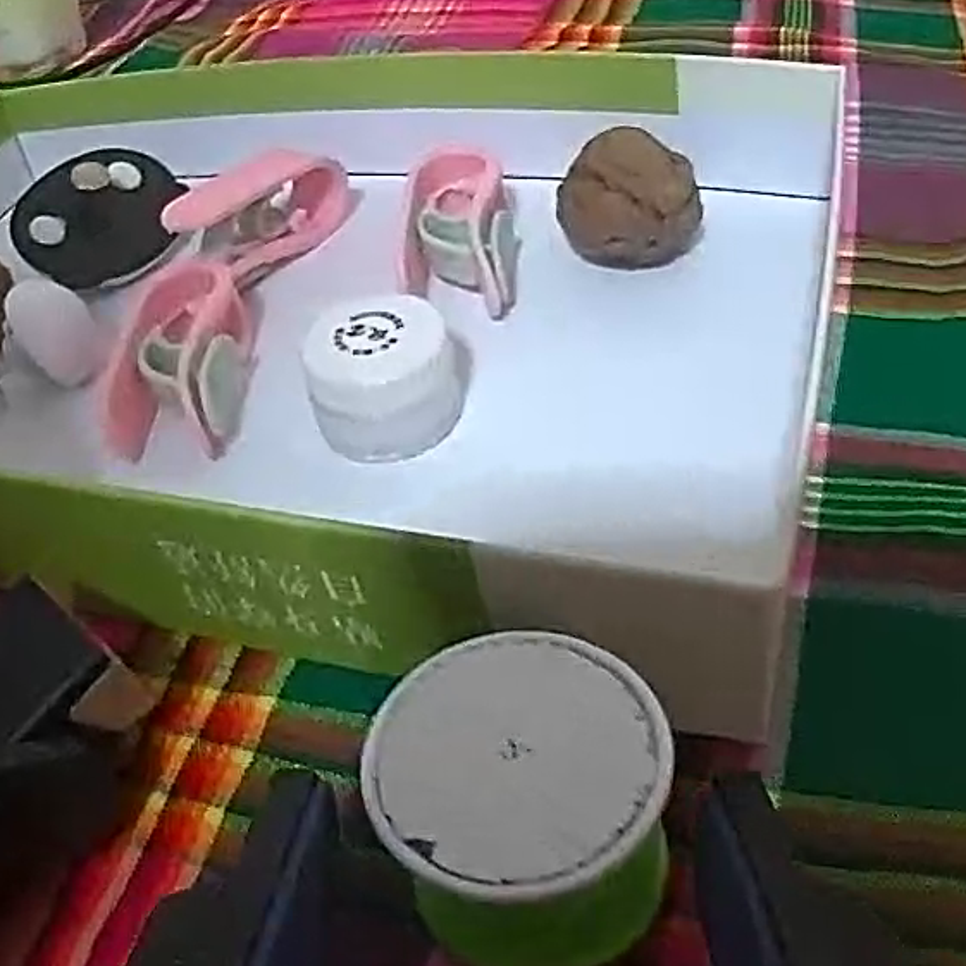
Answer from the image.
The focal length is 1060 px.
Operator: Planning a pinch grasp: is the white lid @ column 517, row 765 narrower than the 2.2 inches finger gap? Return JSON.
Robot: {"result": true}
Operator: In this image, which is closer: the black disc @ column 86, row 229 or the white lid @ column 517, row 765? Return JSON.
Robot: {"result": "white lid"}
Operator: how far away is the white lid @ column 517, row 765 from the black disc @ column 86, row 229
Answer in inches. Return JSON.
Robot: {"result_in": 8}
